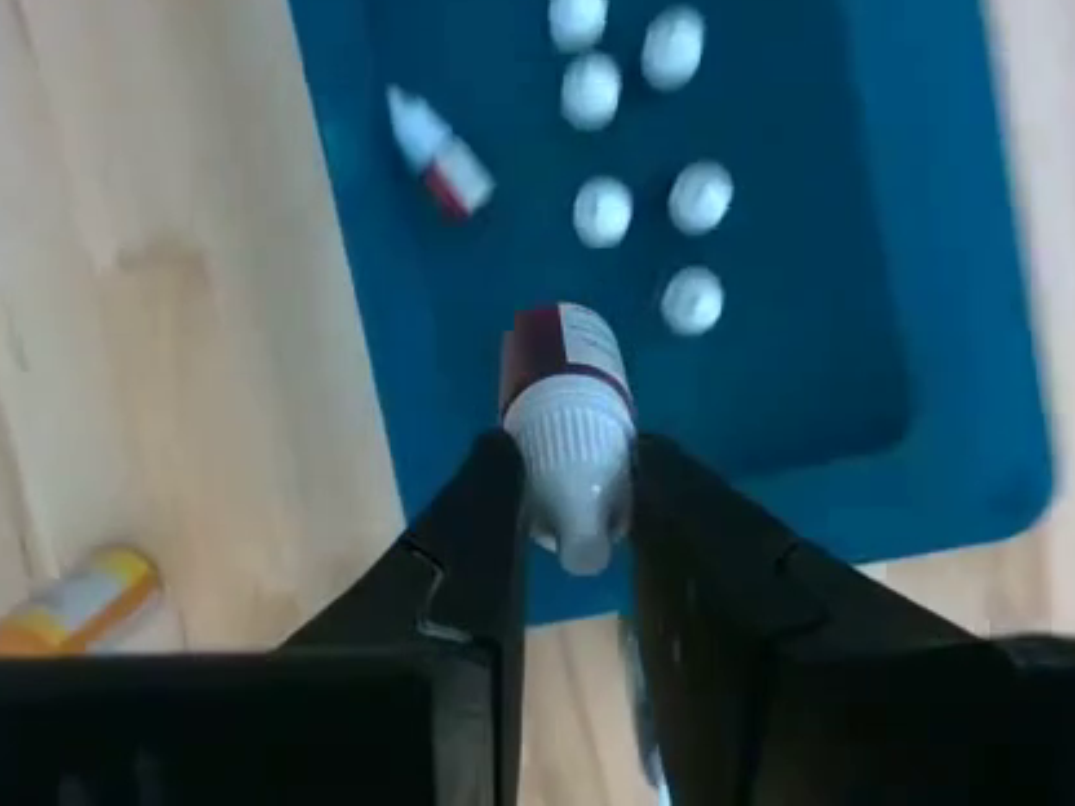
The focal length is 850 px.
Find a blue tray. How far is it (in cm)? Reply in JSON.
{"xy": [856, 401], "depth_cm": 30.1}
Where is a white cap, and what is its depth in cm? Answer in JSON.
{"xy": [701, 197], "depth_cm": 28.8}
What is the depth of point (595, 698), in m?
0.32
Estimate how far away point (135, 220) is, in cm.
30.5
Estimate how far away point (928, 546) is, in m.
0.30
